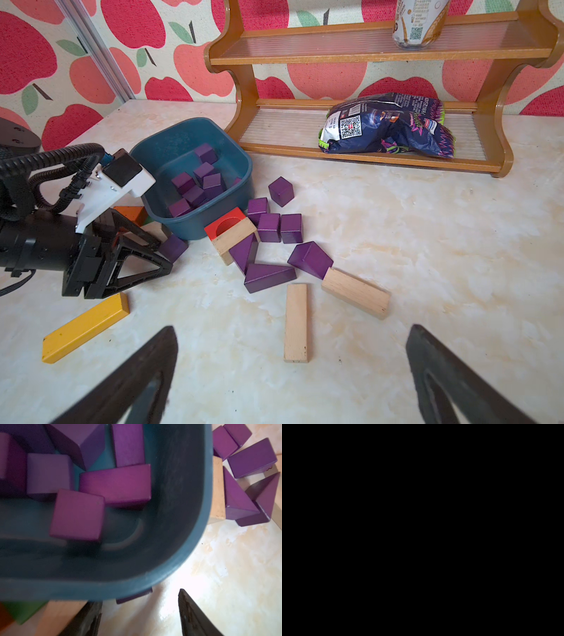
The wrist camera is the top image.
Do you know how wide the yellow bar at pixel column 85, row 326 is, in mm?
33 mm.
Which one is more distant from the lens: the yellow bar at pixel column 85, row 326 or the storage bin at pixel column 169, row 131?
The storage bin.
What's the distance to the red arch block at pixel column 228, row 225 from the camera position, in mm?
357 mm.
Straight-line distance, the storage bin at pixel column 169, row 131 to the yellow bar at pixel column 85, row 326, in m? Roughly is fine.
0.33 m.
